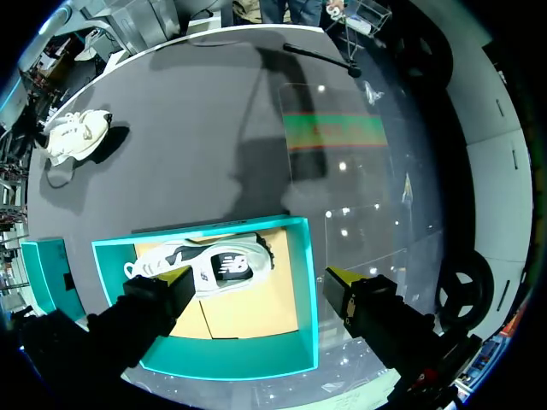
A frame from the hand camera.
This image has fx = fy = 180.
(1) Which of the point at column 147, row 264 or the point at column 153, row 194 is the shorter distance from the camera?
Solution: the point at column 147, row 264
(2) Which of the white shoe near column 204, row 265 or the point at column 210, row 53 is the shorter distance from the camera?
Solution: the white shoe near column 204, row 265
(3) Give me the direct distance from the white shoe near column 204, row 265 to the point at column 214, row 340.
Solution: 25.1 centimeters
